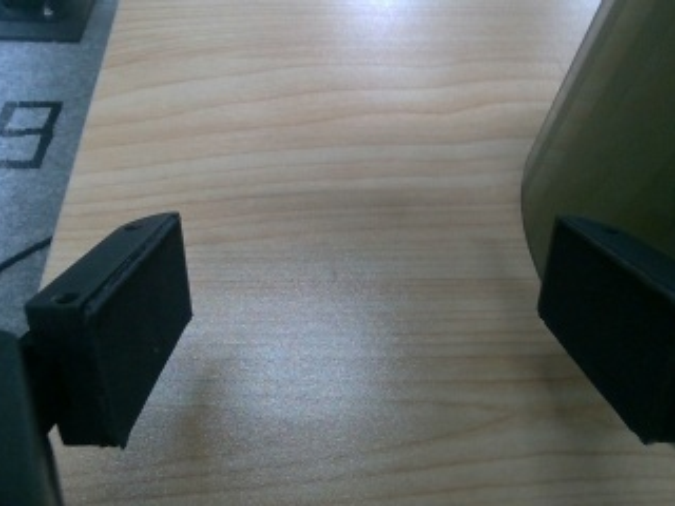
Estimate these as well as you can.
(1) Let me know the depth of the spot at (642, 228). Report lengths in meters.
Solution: The camera is 0.092 meters from the spot at (642, 228).
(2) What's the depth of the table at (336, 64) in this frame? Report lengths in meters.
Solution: Roughly 0.182 meters.
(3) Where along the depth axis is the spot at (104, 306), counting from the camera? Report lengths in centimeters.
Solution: The spot at (104, 306) sits about 6.6 centimeters away.
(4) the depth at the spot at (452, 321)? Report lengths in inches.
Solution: Somewhere near 5.0 inches.
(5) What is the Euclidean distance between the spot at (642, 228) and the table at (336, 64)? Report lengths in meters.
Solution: About 0.130 meters apart.
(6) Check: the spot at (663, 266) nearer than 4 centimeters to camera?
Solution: Nope
